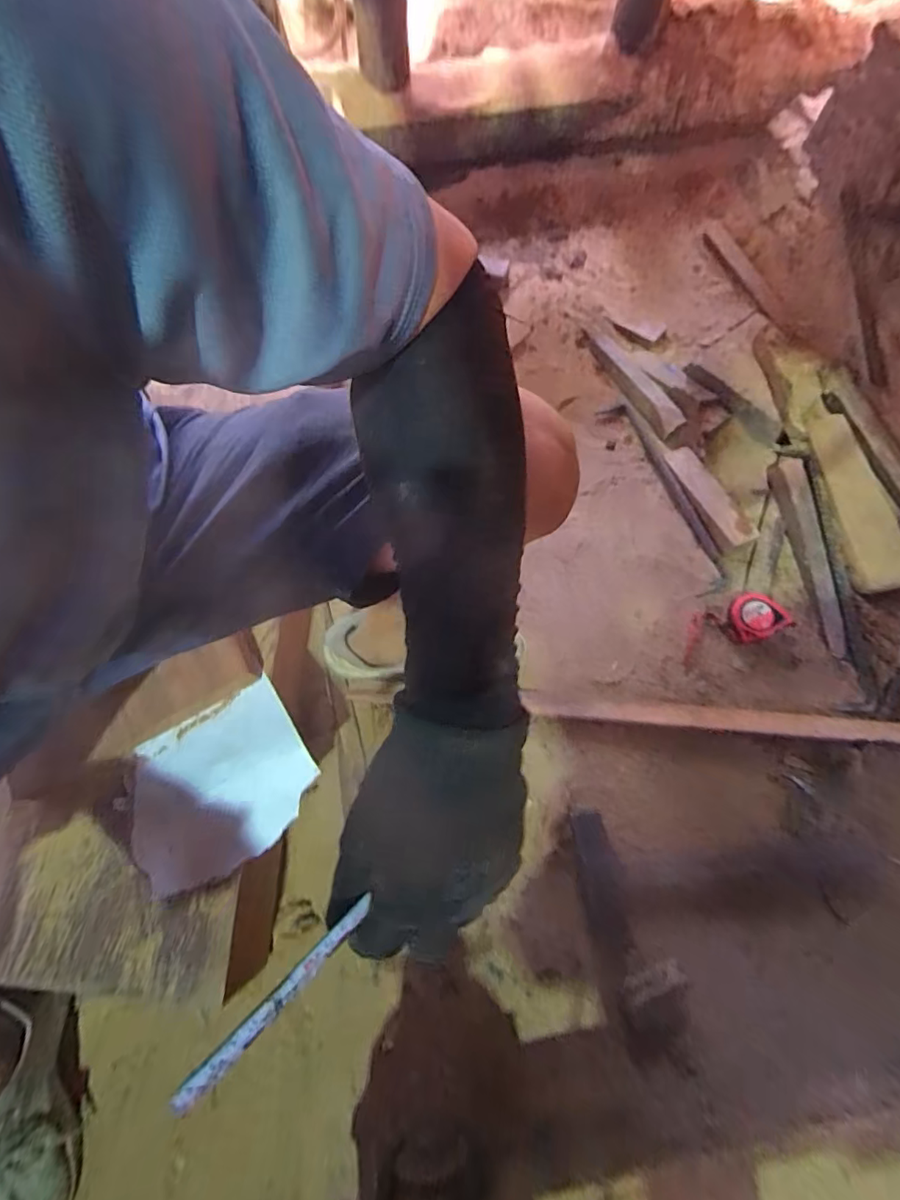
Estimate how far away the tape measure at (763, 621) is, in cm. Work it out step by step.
Endpoints: (725, 621), (794, 622)
True span ≈ 9.8 cm
Span in the image = √((794 - 725)² + (622 - 621)²) = 69 px
Focal length ≈ 550 px
Distance from the camera = focal length · true span / span in the image = 550 · 9.8 / 69 = 78.1 cm
